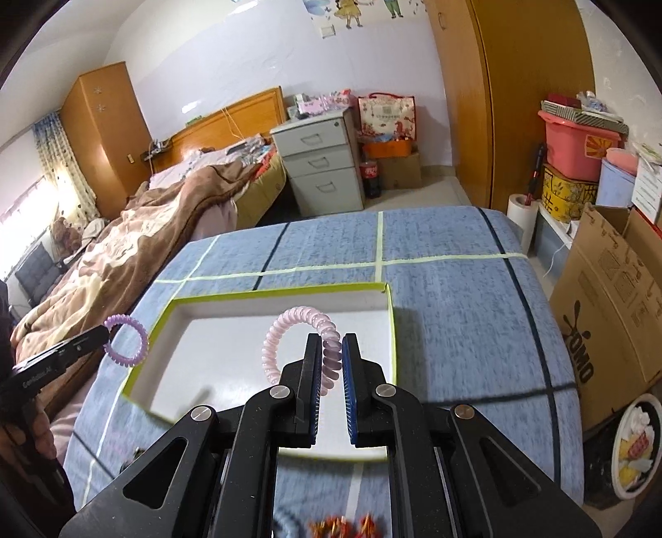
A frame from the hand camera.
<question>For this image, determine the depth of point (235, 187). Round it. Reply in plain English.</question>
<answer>From the lens, point (235, 187) is about 105 centimeters away.</answer>
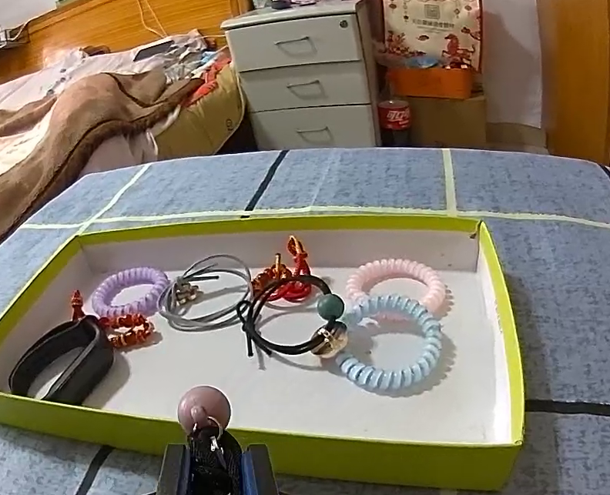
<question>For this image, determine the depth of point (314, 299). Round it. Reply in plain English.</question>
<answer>From the lens, point (314, 299) is about 27 centimeters away.</answer>
